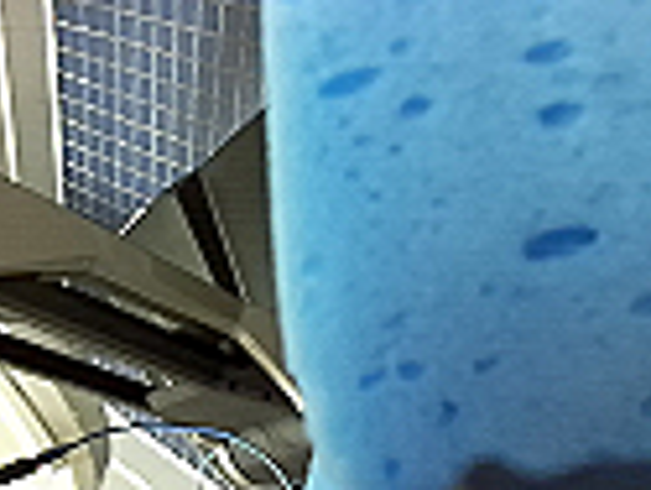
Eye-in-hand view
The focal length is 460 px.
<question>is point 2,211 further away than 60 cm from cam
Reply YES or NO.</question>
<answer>NO.</answer>
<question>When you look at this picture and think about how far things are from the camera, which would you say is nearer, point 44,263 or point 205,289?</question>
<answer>Looks like point 44,263.</answer>
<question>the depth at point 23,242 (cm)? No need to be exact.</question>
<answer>27 cm, roughly.</answer>
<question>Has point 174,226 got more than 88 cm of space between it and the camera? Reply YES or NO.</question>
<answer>NO.</answer>
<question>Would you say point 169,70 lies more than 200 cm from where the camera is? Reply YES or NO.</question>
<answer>NO.</answer>
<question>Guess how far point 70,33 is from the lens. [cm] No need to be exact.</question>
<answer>Maybe 100 cm.</answer>
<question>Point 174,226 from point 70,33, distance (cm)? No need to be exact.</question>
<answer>roughly 70 cm</answer>
